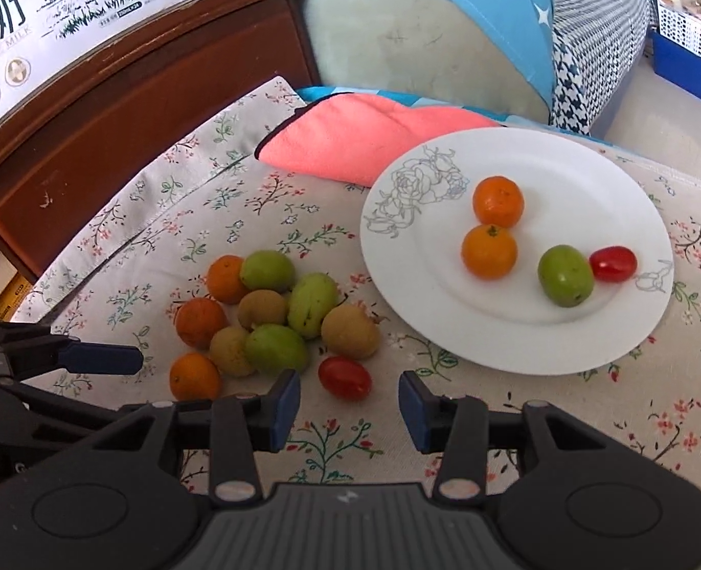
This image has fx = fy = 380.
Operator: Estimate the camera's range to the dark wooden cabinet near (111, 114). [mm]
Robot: 303 mm
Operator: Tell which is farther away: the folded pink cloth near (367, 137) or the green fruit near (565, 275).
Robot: the folded pink cloth
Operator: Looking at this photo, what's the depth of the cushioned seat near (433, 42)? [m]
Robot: 0.344 m
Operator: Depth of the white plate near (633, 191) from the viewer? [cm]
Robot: 20.9 cm
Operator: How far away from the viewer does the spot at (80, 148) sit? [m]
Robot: 0.293 m
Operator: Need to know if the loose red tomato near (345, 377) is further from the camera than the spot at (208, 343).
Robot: no
